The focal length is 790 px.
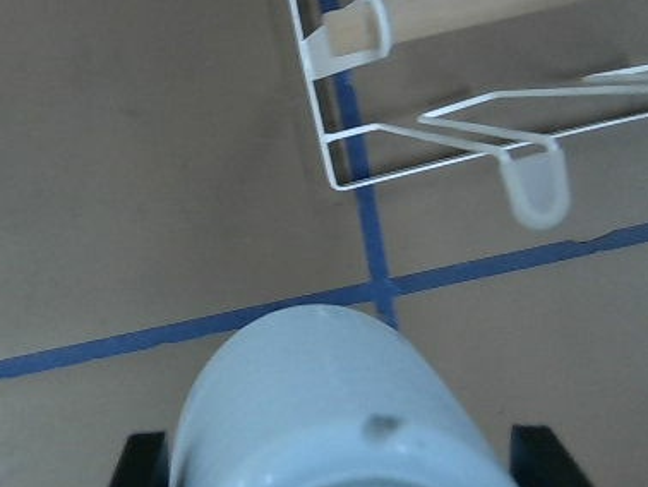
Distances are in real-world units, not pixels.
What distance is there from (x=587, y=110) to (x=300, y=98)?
0.497ft

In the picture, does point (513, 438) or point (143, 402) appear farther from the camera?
point (143, 402)

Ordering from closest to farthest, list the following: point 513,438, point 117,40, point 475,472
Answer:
1. point 475,472
2. point 513,438
3. point 117,40

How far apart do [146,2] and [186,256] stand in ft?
0.428

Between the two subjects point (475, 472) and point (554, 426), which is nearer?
point (475, 472)

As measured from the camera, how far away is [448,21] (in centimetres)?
23.1

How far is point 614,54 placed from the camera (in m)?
0.417

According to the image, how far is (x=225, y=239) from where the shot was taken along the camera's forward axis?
0.409 meters

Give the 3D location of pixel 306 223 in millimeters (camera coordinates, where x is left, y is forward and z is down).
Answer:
(9, 413, -10)

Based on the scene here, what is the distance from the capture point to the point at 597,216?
431 millimetres

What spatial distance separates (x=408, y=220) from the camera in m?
0.419

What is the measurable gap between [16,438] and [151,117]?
18.0cm

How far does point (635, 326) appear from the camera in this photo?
17.44 inches

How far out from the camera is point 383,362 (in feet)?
0.521

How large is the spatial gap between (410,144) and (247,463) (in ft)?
1.000

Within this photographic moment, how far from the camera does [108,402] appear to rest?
415 millimetres

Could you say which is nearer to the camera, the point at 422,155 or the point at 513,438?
the point at 513,438

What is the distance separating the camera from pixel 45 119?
15.29 inches

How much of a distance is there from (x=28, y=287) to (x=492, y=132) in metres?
0.252

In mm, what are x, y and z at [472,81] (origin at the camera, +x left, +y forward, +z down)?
(-77, 411, -84)

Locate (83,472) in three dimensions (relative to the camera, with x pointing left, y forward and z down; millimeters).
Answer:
(125, 418, 119)

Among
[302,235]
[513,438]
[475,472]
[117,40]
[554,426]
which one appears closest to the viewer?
[475,472]

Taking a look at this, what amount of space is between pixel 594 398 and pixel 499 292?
0.262 feet
